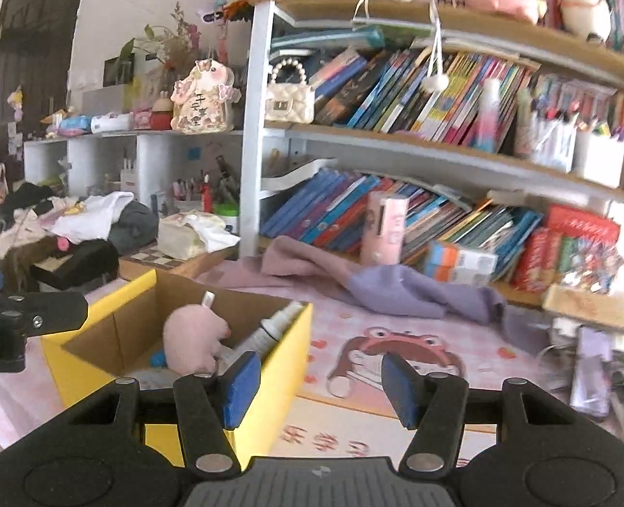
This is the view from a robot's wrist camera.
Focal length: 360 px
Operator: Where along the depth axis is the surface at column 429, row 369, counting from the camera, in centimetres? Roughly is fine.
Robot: 50cm
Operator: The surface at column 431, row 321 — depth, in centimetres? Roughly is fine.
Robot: 63cm
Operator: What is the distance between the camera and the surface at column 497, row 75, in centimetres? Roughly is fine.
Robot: 61cm
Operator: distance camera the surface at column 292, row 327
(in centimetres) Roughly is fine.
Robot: 36cm
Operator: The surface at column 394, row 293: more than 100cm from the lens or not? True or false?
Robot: False
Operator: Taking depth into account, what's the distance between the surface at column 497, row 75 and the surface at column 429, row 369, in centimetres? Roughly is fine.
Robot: 60cm
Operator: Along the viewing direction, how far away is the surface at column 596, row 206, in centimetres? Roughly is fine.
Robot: 73cm
